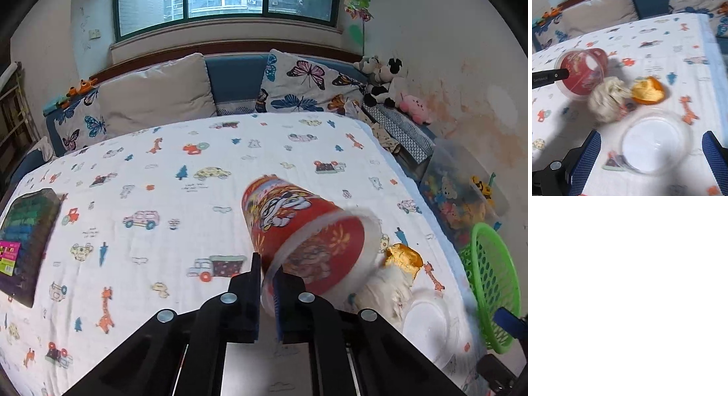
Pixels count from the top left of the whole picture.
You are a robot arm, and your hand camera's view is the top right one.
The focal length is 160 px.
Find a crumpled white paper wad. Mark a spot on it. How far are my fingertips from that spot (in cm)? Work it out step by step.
Where the fingertips would meet: at (652, 135), depth ≈ 12.9 cm
Crumpled white paper wad: at (607, 99), depth ≈ 22.4 cm
Forward = object depth - fingertip depth = 22.4 - 12.9 = 9.5 cm
Right of the fingertips ≈ -6.4 cm
Down from the fingertips ≈ -2.4 cm
Distance = √(forward² + right² + down²) = √(9.5² + (-6.4)² + (-2.4)²) = 11.7 cm
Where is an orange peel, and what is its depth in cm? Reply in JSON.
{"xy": [648, 91], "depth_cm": 24.2}
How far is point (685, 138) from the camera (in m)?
0.192
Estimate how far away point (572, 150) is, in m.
0.085
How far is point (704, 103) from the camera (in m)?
0.223
